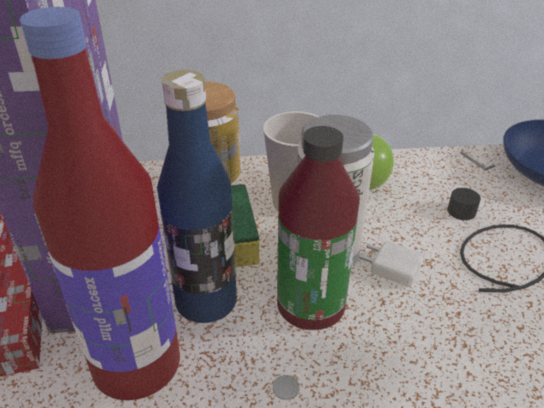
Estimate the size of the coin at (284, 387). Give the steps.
Physical size ≈ 2.1 cm
Edges: (276, 396), (294, 378)
Size in pixels = √((294 - 276)² + (396 - 378)²) = 25 px
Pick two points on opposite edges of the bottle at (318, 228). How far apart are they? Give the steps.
Physical size ≈ 6.3 cm
Edges: (278, 226), (355, 230)
Size in pixels = √((355 - 278)² + (230 - 226)²) = 77 px
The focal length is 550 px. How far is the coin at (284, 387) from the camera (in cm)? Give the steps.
Distance from the camera = focal length · physical size / size in pixels = 550 · 2.1 / 25 = 46.2 cm
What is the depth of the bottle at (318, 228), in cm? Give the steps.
Distance from the camera = focal length · physical size / size in pixels = 550 · 6.3 / 77 = 45.0 cm
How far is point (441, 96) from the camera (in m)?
1.04
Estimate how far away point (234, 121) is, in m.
0.62
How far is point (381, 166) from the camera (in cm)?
62.7
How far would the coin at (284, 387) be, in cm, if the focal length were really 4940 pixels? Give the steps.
Distance from the camera = focal length · physical size / size in pixels = 4940 · 2.1 / 25 = 415.0 cm
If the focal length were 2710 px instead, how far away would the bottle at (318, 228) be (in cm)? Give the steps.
Distance from the camera = focal length · physical size / size in pixels = 2710 · 6.3 / 77 = 221.7 cm
